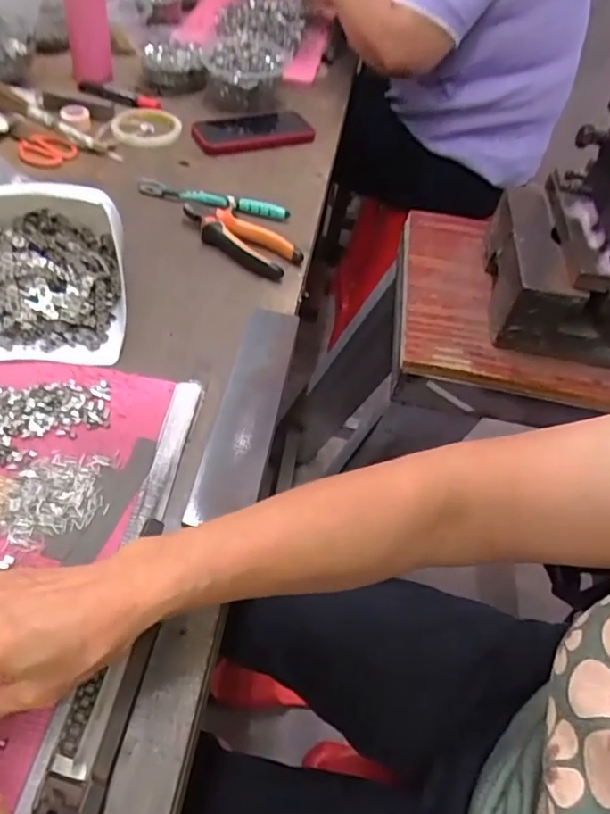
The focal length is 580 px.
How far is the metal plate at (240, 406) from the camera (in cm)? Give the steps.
Edge pixels: (283, 312), (216, 517)
Actual span across the line of sight ≈ 18.6 cm
Span in pixels = √((283 - 216)² + (517 - 312)²) = 216 px
Distance = focal length × actual span / span in pixels = 580 × 18.6 / 216 = 49.9 cm
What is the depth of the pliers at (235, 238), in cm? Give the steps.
Edge pixels: (182, 204), (297, 265)
Actual span across the line of sight ≈ 14.4 cm
Span in pixels = √((297 - 182)² + (265 - 204)²) = 130 px
Distance = focal length × actual span / span in pixels = 580 × 14.4 / 130 = 64.2 cm
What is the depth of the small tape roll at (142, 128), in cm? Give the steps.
Edge pixels: (110, 128), (182, 128)
Actual span across the line of sight ≈ 10.1 cm
Span in pixels = 182 - 110 = 72 px
Distance = focal length × actual span / span in pixels = 580 × 10.1 / 72 = 81.4 cm
